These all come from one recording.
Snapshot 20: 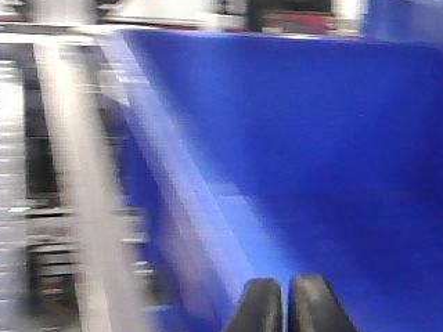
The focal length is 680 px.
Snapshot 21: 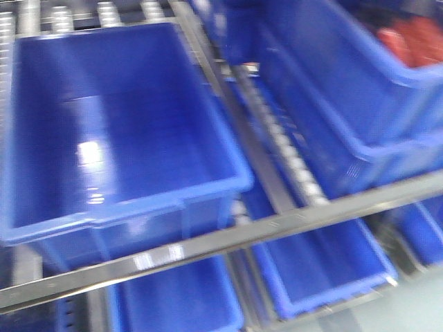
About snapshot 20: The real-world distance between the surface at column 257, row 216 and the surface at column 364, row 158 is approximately 13.5 cm.
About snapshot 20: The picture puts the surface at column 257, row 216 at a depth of 73.1 cm.
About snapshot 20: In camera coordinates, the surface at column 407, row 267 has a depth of 61.9 cm.
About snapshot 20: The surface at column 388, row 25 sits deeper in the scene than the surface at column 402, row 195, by 18.4 cm.
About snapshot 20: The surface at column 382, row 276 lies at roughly 62.0 cm from the camera.
